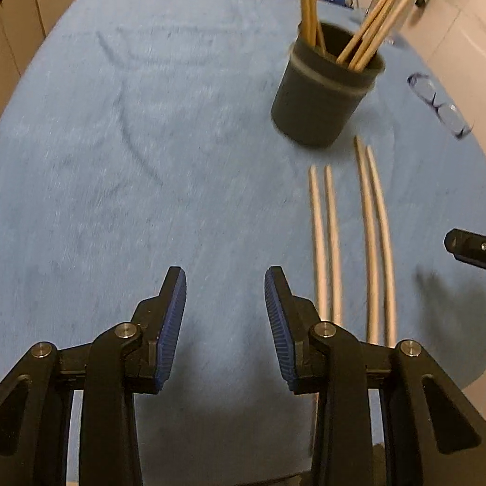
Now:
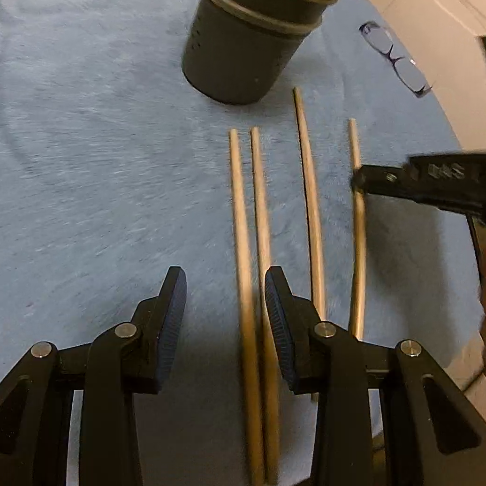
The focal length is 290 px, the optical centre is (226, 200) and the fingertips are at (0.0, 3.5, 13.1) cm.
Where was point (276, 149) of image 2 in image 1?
[342, 183]
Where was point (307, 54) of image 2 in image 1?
[364, 106]
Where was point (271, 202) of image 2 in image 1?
[339, 222]
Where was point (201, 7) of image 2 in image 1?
[287, 74]
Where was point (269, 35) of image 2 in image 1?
[336, 97]
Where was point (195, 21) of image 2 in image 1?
[283, 83]
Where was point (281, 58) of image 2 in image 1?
[345, 114]
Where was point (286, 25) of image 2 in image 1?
[348, 89]
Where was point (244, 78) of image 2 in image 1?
[318, 128]
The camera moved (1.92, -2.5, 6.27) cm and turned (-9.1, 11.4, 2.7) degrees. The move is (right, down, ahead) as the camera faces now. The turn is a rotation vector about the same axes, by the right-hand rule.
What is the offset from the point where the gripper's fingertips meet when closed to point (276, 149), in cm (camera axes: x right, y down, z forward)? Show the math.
Same point in image 1: (342, 183)
Lens distortion: small
With the camera's turn undone = (342, 183) rotated by (9.1, -11.4, -2.7) degrees = (279, 134)
Parallax in y = 134 − 149 = -15 px
Pixels from centre = 134 − 200 = -66 px
Depth = (focal length × move down − pixels from centre × move ahead) ÷ parallax = (290 × (-2.5) − (-66) × 6.27) ÷ (-15) = (-725 − (-413.82)) ÷ (-15) = -311.18 ÷ (-15) = 20.7 cm
Right of the camera ≈ 3.7 cm
Down from the camera ≈ -3.8 cm
Offset = (right, down, depth) − fingertips = (3.7, -3.8, 20.7) − (0.0, 3.5, 13.1) = (3.7, -7.3, 7.6) cm
If I closed now, would that point be between the fingertips? no
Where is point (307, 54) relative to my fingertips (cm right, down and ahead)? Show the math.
Same point in image 1: (364, 106)
Lens distortion: too large to triangulate
Estimated depth ≈ 25.9 cm
Right of the camera ≈ 8.2 cm
Down from the camera ≈ -14.9 cm
Offset = (right, down, depth) − fingertips = (8.2, -14.9, 25.9) − (0.0, 3.5, 13.1) = (8.2, -18.4, 12.8) cm
If I closed now, would that point be between the fingertips? no
